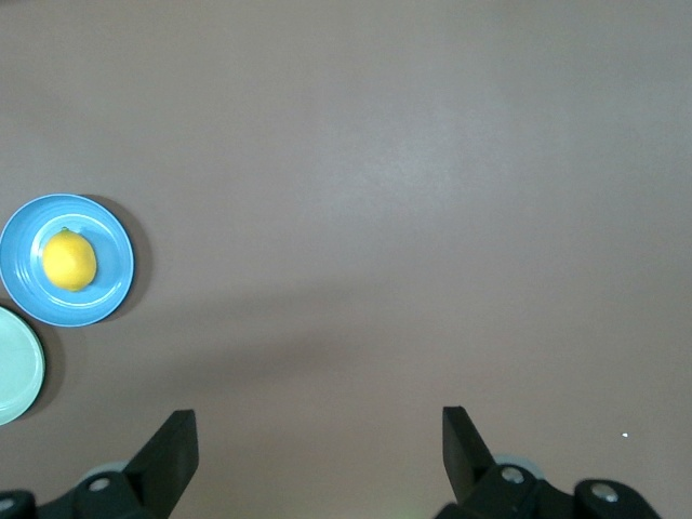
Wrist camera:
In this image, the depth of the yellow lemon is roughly 57.8 centimetres.
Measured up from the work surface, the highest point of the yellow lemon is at 6.3 centimetres.
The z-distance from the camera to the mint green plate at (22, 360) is 63.9 centimetres.
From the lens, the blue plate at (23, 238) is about 61.7 centimetres away.
